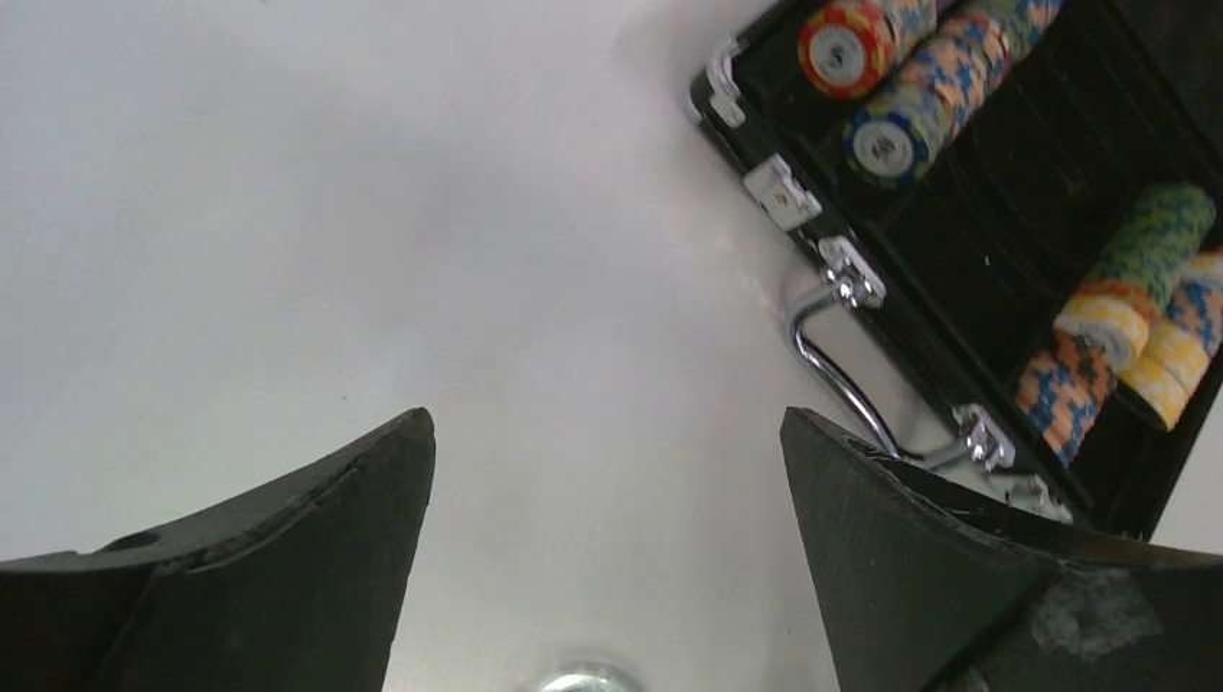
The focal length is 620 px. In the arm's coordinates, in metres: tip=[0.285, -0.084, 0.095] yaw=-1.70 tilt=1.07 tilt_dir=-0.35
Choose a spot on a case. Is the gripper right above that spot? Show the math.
Case: pixel (954, 258)
Where the gripper would land: (526, 429)
Gap right in the picture ≈ 0.208 m
Gap up in the picture ≈ 0.083 m
Picture right, in the arm's axes = (cos(yaw), sin(yaw)) = (cos(-1.70), sin(-1.70)) = (-0.129, -0.992)
Picture up, in the arm's axes = (-sin(yaw), cos(yaw)) = (0.992, -0.129)
Move = gap right * picture right + gap up * picture up = 0.208 * (-0.129, -0.992) + 0.083 * (0.992, -0.129) = (0.056, -0.217) m
New position = tip + move = (0.285, -0.084) + (0.056, -0.217) = (0.341, -0.301) m
Length of the move = sqrt(0.056^2 + (-0.217)^2) = 0.224 m
Lined up (within 0.02 m)? 0.224 >= 0.02, so no
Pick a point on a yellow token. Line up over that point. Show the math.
Yellow token: pixel (1098, 317)
Where the gripper would land: (526, 429)
Gap right in the picture ≈ 0.263 m
Gap up in the picture ≈ 0.050 m
Picture right, in the arm's axes = (cos(yaw), sin(yaw)) = (cos(-1.70), sin(-1.70)) = (-0.129, -0.992)
Picture up, in the arm's axes = (-sin(yaw), cos(yaw)) = (0.992, -0.129)
Move = gap right * picture right + gap up * picture up = 0.263 * (-0.129, -0.992) + 0.050 * (0.992, -0.129) = (0.016, -0.267) m
New position = tip + move = (0.285, -0.084) + (0.016, -0.267) = (0.301, -0.351) m
Length of the move = sqrt(0.016^2 + (-0.267)^2) = 0.267 m
Lined up to begin with (within 0.02 m)? 0.267 >= 0.02, so no
